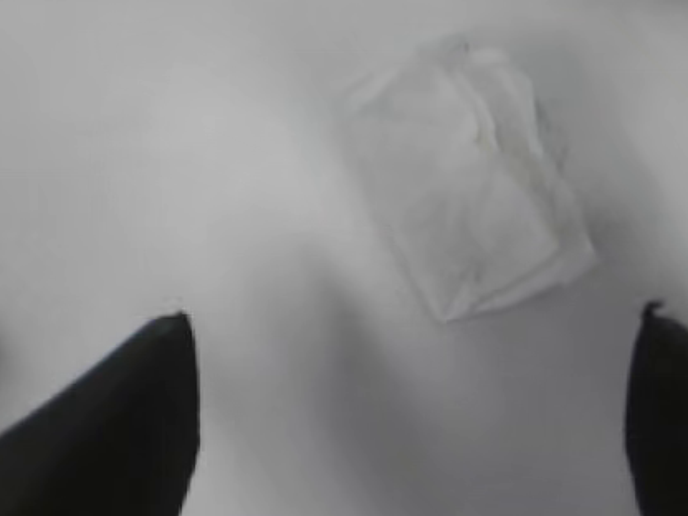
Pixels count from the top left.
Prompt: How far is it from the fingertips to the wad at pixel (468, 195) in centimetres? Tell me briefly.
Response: The gap is 8.0 centimetres.

